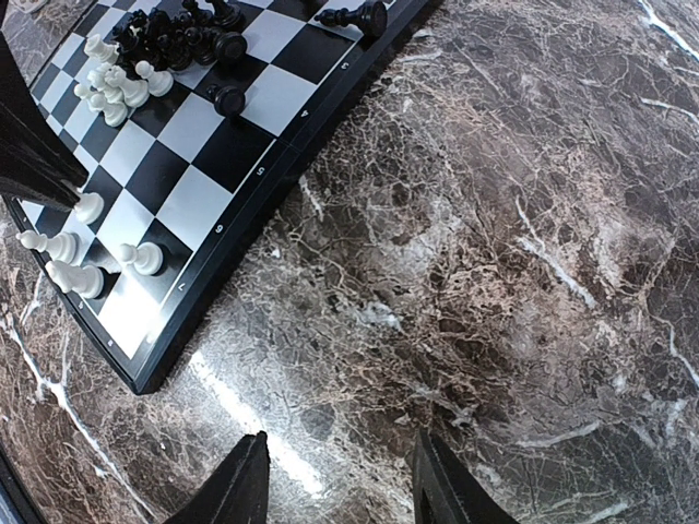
dist the surface at (490, 432) to the surface at (267, 70) - 0.201 m.
farther from viewpoint the surface at (490, 432) vs the surface at (267, 70) - The surface at (267, 70).
the surface at (144, 86) depth (from camera) - 0.178 m.
the surface at (405, 133) distance from lens - 0.168 m.
depth at the surface at (494, 239) - 0.154 m.
the surface at (371, 85) camera depth - 0.175 m.
